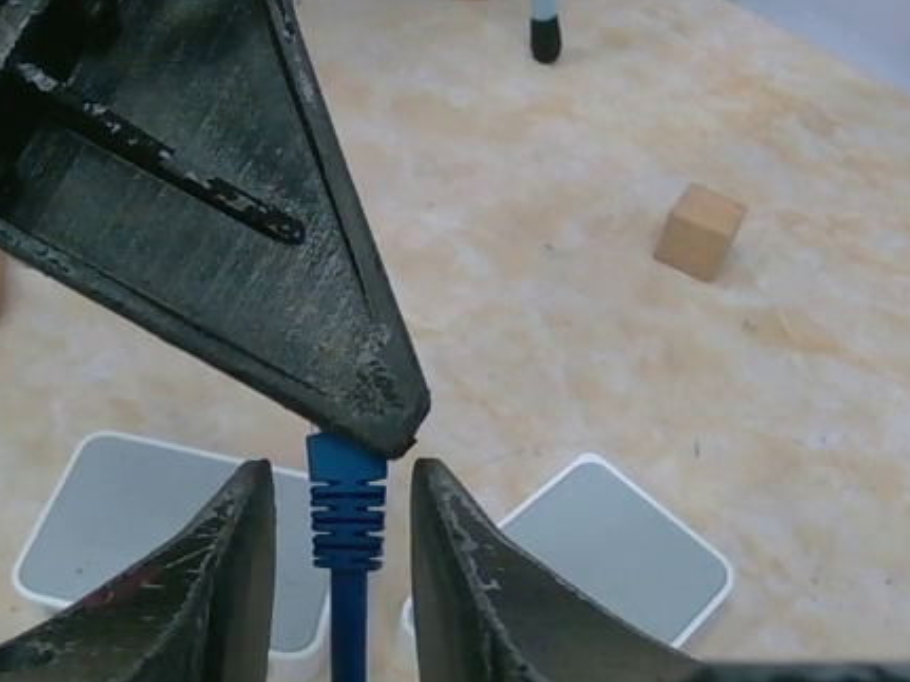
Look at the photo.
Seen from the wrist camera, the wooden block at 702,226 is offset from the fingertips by 6 inches to the right.
